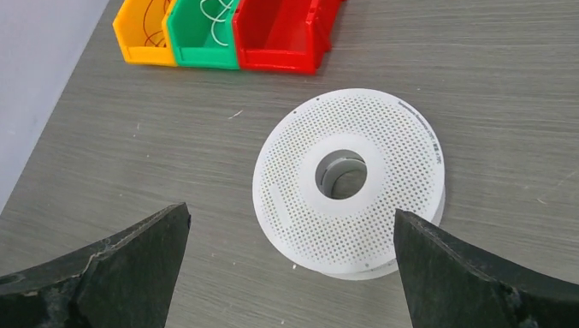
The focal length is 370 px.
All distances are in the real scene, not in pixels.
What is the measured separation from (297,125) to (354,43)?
0.584 ft

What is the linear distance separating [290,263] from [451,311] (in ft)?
1.16

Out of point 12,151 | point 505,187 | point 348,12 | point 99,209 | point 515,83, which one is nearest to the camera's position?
point 505,187

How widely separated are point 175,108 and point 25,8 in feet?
1.36

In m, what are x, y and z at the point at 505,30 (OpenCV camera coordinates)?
(0.259, -0.160, 0.441)

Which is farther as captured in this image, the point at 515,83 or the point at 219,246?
the point at 219,246

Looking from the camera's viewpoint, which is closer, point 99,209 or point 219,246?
point 219,246

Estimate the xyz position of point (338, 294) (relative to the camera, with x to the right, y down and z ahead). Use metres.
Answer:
(0.053, 0.142, 0.400)

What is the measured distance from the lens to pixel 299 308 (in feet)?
1.34

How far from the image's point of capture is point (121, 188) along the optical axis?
0.58m

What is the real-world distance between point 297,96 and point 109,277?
1.478ft

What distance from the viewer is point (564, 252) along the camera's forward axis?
33.6 cm

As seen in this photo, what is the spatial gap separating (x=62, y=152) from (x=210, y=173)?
33.3 centimetres

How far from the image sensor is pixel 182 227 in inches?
5.79

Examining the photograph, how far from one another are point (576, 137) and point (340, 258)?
272 millimetres

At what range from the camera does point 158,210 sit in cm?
53.9

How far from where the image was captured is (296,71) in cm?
50.3

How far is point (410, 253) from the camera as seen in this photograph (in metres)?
0.13

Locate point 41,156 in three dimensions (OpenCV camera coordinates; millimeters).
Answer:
(-461, -14, 691)

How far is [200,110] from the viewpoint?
1.899ft

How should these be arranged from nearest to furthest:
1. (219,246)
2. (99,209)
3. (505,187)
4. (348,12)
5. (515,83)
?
(505,187), (515,83), (219,246), (348,12), (99,209)

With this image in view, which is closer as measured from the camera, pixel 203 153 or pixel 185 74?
pixel 203 153

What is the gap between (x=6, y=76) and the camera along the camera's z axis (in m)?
0.72
